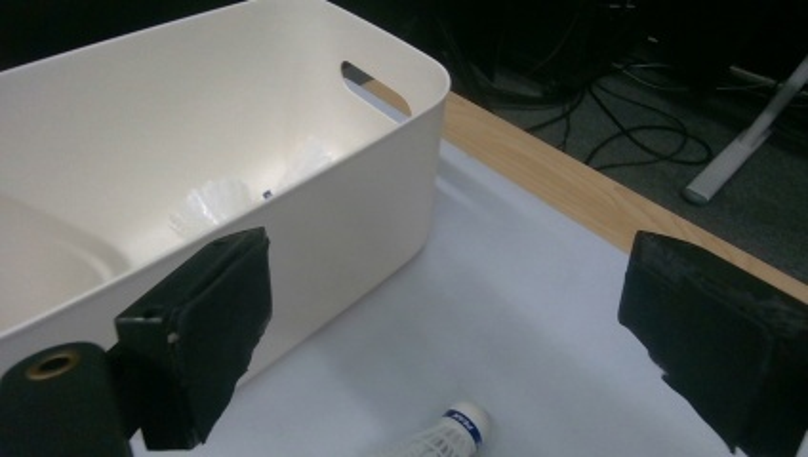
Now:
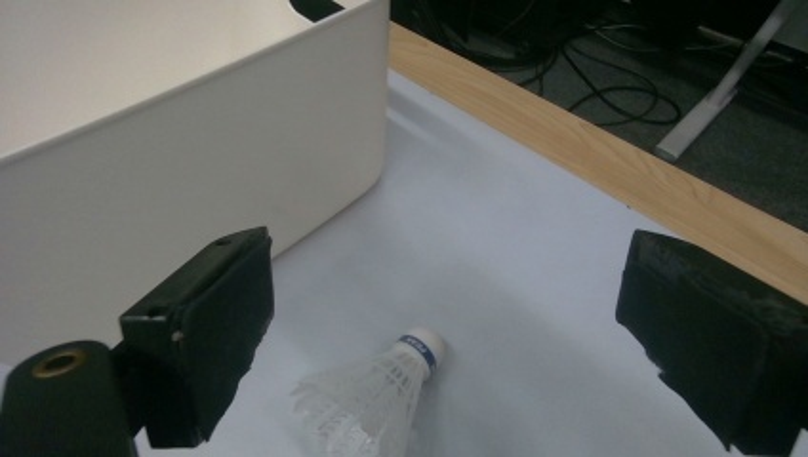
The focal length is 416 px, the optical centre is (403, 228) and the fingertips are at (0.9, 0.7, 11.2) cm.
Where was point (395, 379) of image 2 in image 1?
out of view
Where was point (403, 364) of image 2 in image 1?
[451, 442]
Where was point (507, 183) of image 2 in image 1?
[545, 251]
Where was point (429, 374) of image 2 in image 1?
[475, 450]
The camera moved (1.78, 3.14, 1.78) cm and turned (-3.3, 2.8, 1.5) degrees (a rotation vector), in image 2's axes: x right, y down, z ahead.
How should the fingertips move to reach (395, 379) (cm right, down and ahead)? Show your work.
Match in image 1: out of view, so can't triangulate
Depth by eye ≈ 20.5 cm
Right of the camera = (x - centre x) × depth / focal length = (395 - 403) × 20.5 / 416 = -0.4 cm
Down from the camera = (y - centre y) × depth / focal length = (379 - 228) × 20.5 / 416 = 7.4 cm
Offset = (right, down, depth) - fingertips = (-0.4, 7.4, 20.5) - (0.9, 0.7, 11.2) = (-1.3, 6.7, 9.3) cm
If I closed now, would that point be between the fingertips? no
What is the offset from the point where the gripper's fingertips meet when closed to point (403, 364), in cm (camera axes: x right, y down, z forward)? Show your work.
Match in image 1: (451, 442)
Lens distortion: small
Without the rotation = (451, 442) rotated by (3.3, -2.8, -1.5) degrees = (435, 411)
Parallax in y = 411 - 364 = 47 px
Pixels from centre = 411 - 228 = 183 px
Depth = (focal length × move down - pixels from centre × move ahead) / parallax = (416 × 3.14 - 183 × 1.78) / 47 = (1306.24 - 325.74) / 47 = 980.5 / 47 = 20.9 cm
Right of the camera = (x - centre x) × depth / focal length = (403 - 403) × 20.9 / 416 = 0.0 cm
Down from the camera = (y - centre y) × depth / focal length = (364 - 228) × 20.9 / 416 = 6.8 cm
Offset = (right, down, depth) - fingertips = (0.0, 6.8, 20.9) - (0.9, 0.7, 11.2) = (-0.9, 6.1, 9.7) cm
If I closed now, would that point be between the fingertips? no
